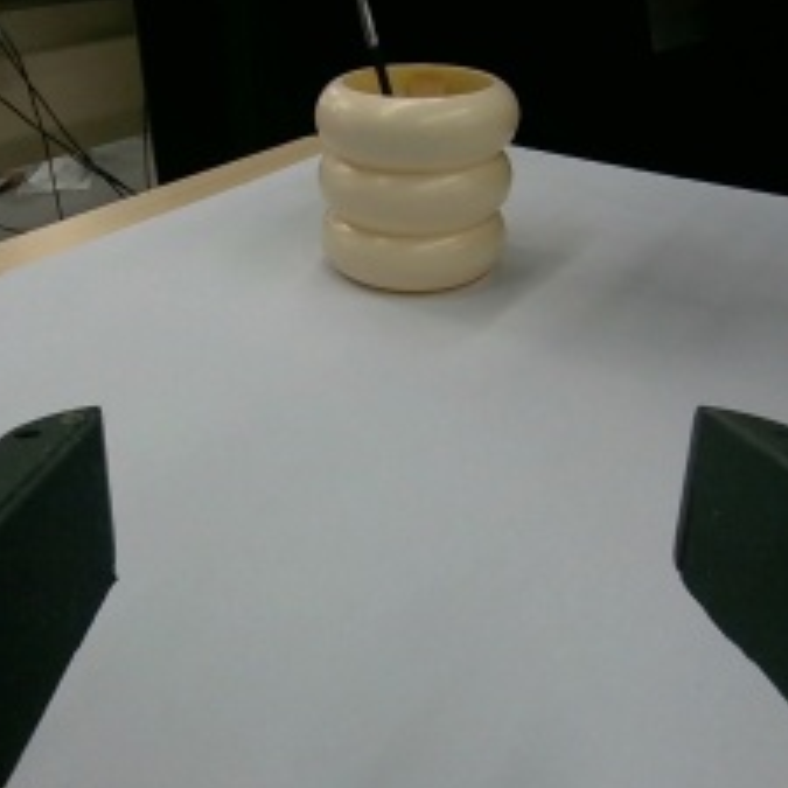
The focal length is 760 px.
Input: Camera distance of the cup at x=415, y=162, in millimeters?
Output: approximately 363 mm
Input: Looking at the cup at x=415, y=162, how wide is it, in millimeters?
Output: approximately 97 mm
